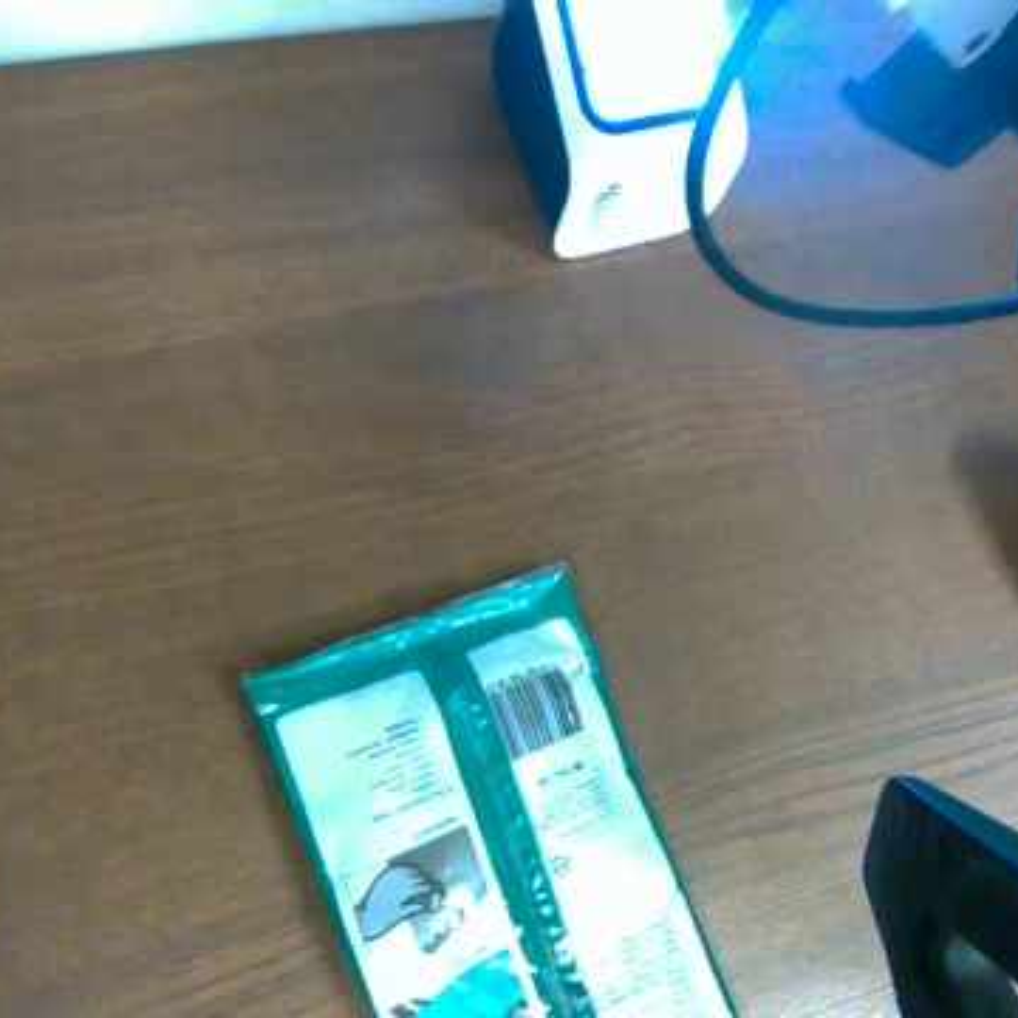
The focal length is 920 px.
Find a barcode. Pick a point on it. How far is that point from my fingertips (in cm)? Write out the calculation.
Where the fingertips would meet: pixel (412, 836), depth ≈ 9.5 cm
Barcode: pixel (535, 702), depth ≈ 36.9 cm
Ahead = object depth − fingertip depth = 36.9 − 9.5 = 27.4 cm
Right of the fingertips ≈ 4.7 cm
Down from the fingertips ≈ 4.3 cm
Total distance = √(ahead² + right² + down²) = √(27.4² + 4.7² + 4.3²) = 28.1 cm
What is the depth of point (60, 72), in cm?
42.1
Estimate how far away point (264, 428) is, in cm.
39.5
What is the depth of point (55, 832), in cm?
34.0
